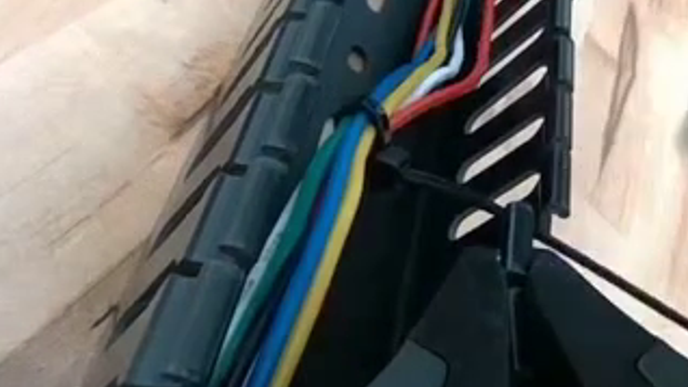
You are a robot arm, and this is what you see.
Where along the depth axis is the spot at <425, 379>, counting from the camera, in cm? 6.5 centimetres.
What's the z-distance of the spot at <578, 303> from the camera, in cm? The spot at <578, 303> sits about 8.0 centimetres away.
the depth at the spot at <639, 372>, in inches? Around 2.5 inches.
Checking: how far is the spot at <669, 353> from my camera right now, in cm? Close to 6.7 centimetres.
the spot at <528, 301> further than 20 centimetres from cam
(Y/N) N
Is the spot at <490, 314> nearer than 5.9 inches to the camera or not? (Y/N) Y
